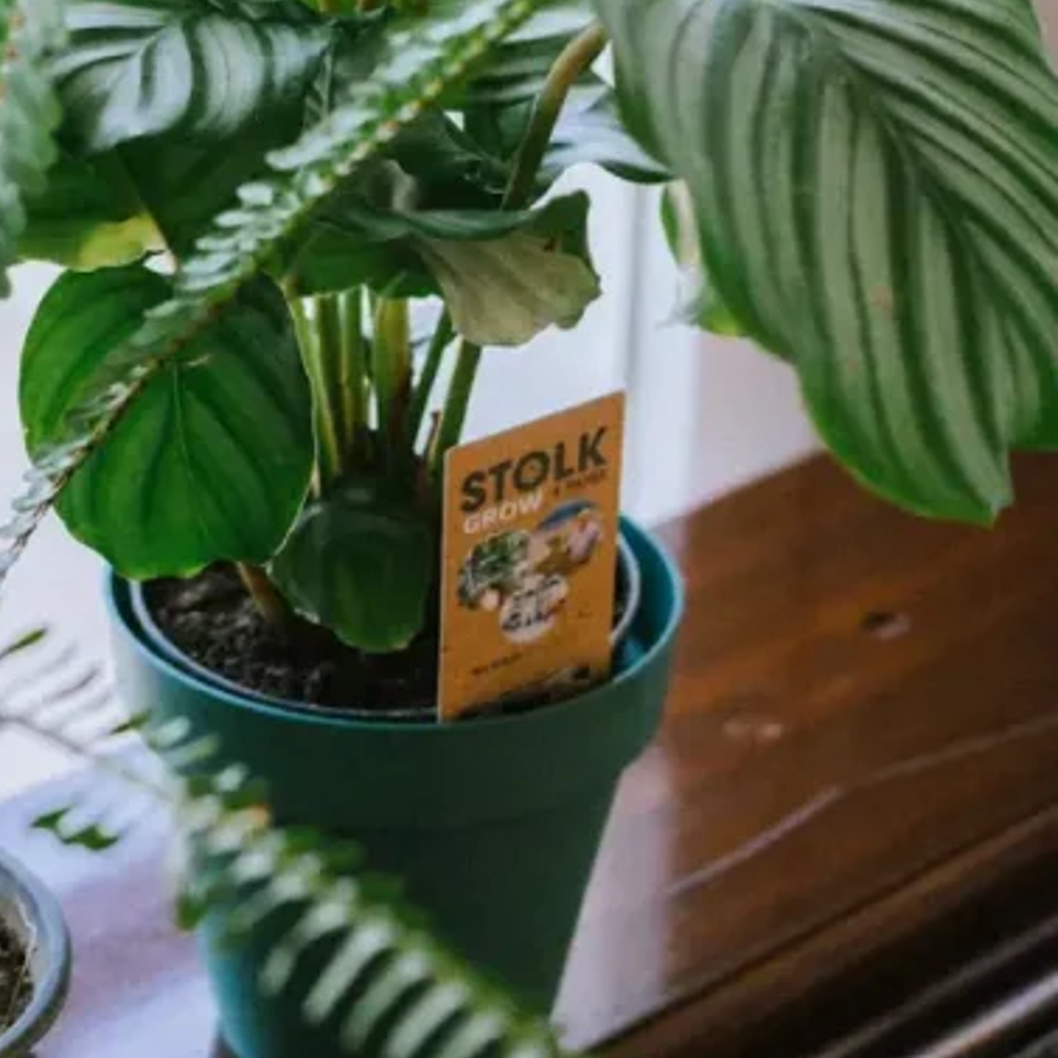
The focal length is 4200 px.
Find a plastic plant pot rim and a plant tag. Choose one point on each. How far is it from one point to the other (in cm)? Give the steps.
Plastic plant pot rim: pixel (383, 722), depth ≈ 118.2 cm
Plant tag: pixel (531, 557), depth ≈ 119.7 cm
Offset across the image ≈ 6.2 cm
Depth offset = 119.7 - 118.2 = 1.5 cm
Total distance = sqrt(offset across the image^2 + depth offset^2) = sqrt(6.2^2 + 1.5^2) = 6.4 cm
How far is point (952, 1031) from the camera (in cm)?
140.6
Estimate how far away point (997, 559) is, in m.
1.639
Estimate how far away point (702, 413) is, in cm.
169.6
